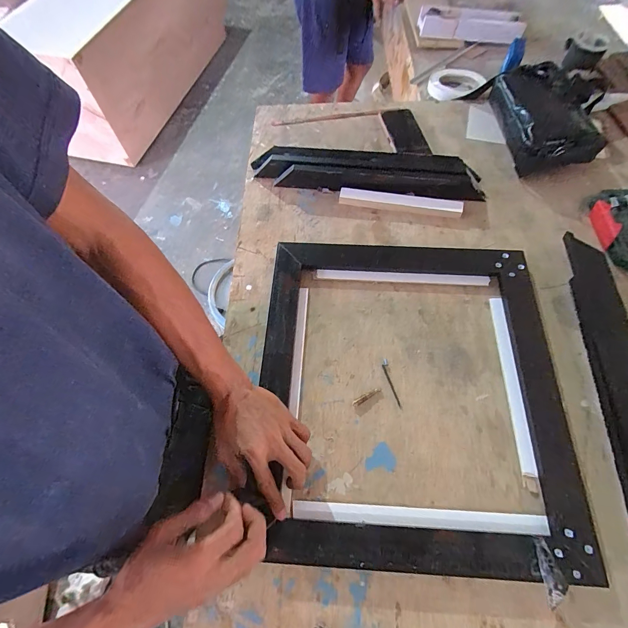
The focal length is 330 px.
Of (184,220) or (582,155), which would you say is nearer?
(582,155)

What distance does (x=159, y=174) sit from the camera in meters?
1.799

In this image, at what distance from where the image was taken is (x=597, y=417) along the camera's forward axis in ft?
1.473

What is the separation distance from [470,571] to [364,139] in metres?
0.739

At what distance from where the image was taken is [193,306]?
0.398 m

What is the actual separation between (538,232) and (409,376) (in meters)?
0.354

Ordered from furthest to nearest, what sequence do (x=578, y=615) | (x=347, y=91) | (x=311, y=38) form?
(x=347, y=91), (x=311, y=38), (x=578, y=615)

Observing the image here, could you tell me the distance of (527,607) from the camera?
1.210ft

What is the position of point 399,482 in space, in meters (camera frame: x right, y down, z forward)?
(0.112, 0.222, 0.432)

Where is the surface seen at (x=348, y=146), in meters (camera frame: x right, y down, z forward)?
(0.070, -0.339, 0.665)

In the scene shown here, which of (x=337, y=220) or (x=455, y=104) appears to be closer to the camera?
(x=337, y=220)

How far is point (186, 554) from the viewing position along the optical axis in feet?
0.997

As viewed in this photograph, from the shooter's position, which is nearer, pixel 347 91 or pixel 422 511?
pixel 422 511

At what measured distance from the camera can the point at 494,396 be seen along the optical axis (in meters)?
0.472

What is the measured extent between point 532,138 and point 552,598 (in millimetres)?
671

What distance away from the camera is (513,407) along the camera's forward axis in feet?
1.521

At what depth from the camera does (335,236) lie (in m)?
0.603

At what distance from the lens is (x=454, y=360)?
1.626ft

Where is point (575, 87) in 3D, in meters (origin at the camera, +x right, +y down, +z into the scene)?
(0.488, -0.424, 0.614)

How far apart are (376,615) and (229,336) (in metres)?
0.400

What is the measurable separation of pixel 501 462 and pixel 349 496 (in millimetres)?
206

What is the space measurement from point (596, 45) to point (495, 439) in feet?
2.644

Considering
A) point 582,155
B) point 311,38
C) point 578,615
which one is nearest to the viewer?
point 578,615
